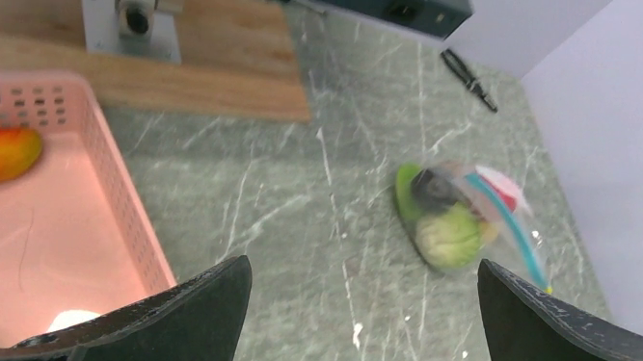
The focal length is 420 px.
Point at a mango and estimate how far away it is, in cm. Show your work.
Position in the image: (8, 147)
Edges: (7, 128), (7, 180)
Span in pixels = 180 - 128 = 52 px
Actual span ~ 4.7 cm
Distance from the camera = focal length * actual span / span in pixels = 420 * 4.7 / 52 = 38.0 cm
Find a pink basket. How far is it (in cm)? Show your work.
Position in the image: (67, 253)
Edges: (74, 74), (74, 313)
Span in pixels = 313 - 74 = 239 px
Actual span ~ 22.0 cm
Distance from the camera = focal length * actual span / span in pixels = 420 * 22.0 / 239 = 38.7 cm
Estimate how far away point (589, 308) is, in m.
0.812
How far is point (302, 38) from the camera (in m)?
0.690
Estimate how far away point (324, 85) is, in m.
0.673
